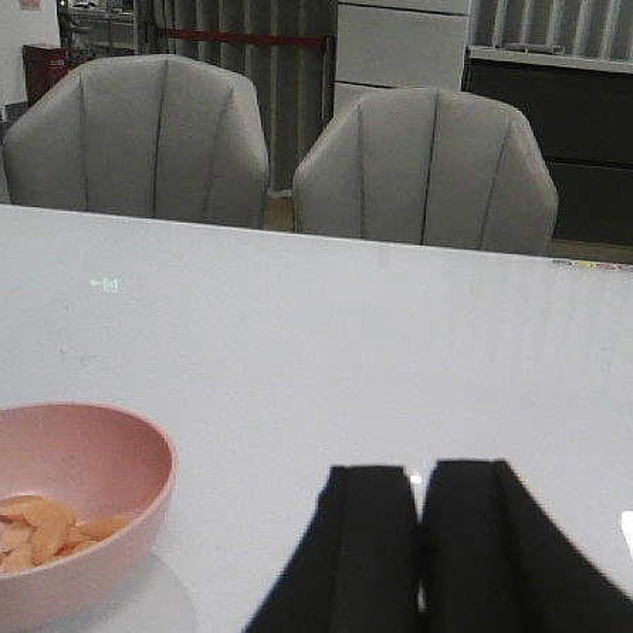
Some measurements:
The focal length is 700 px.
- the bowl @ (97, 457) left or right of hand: Left
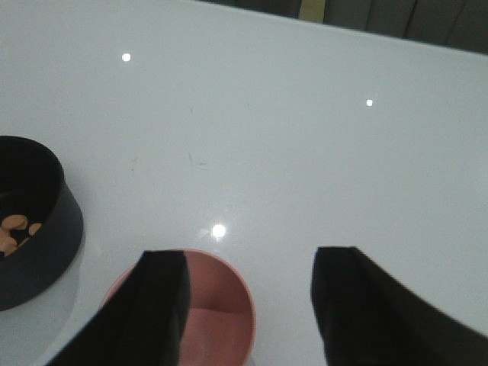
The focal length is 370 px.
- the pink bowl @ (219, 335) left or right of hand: Left
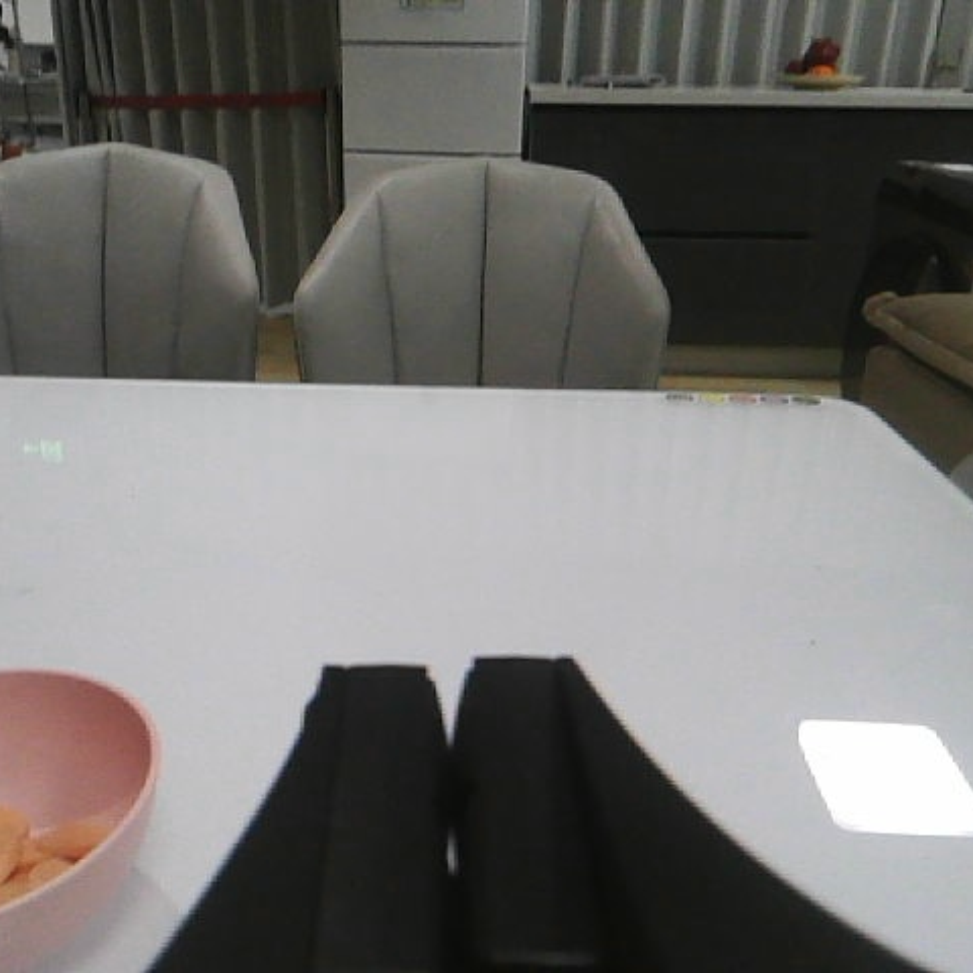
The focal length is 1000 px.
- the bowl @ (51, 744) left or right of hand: Left
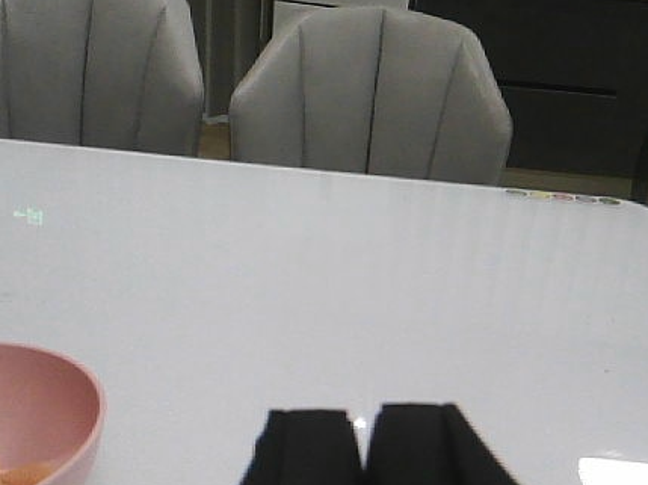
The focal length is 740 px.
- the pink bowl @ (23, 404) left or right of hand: Left
